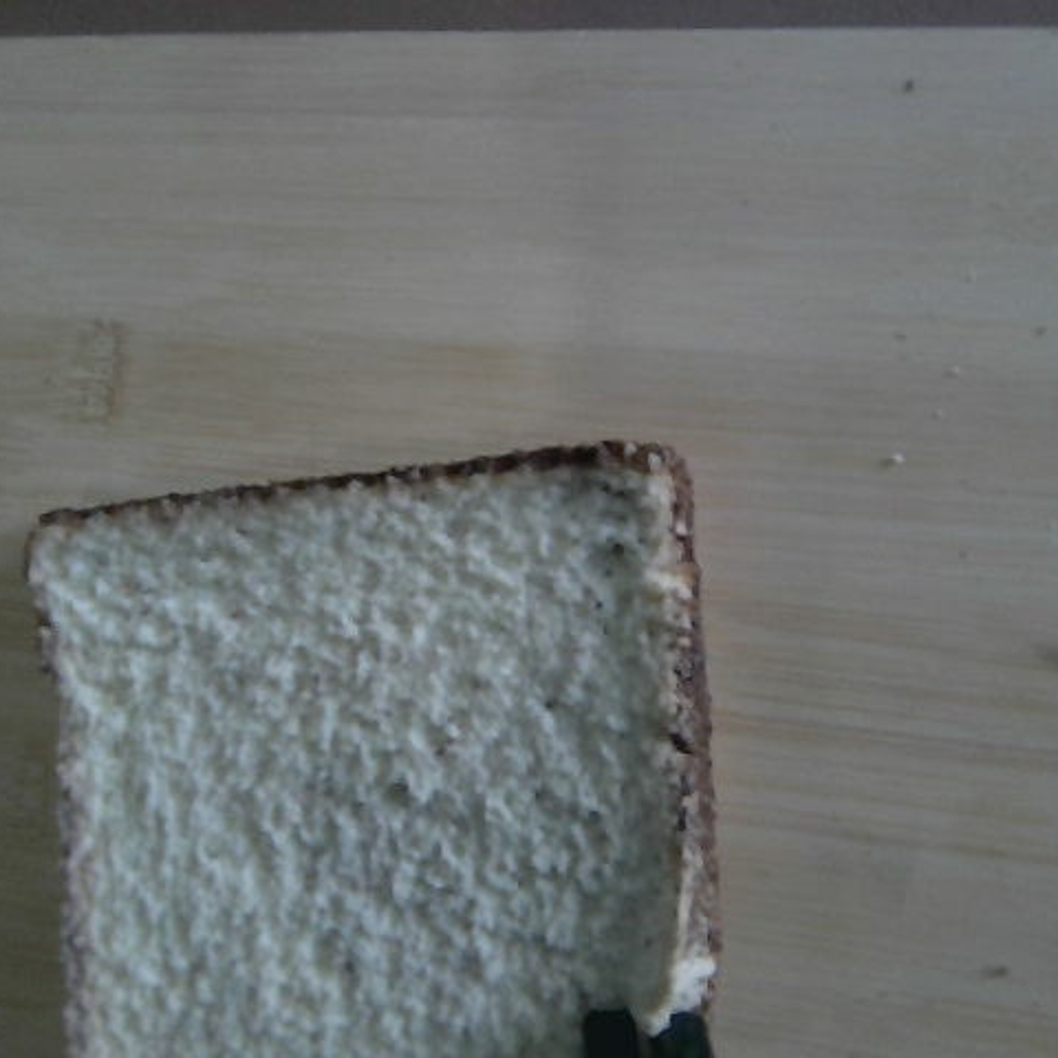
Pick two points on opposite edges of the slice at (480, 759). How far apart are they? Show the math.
True size ≈ 9.7 cm
Opposite edges: (65, 794), (708, 740)
Size in pixels = √((708 - 65)² + (794 - 740)²) = 645 px
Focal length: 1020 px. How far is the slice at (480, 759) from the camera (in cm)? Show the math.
Distance = focal length · true size / size in pixels = 1020 · 9.7 / 645 = 15.3 cm
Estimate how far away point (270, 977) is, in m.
0.146
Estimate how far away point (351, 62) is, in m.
0.186
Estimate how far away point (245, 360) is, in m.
0.185
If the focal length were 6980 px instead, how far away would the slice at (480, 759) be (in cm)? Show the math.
Distance = focal length · true size / size in pixels = 6980 · 9.7 / 645 = 105.0 cm
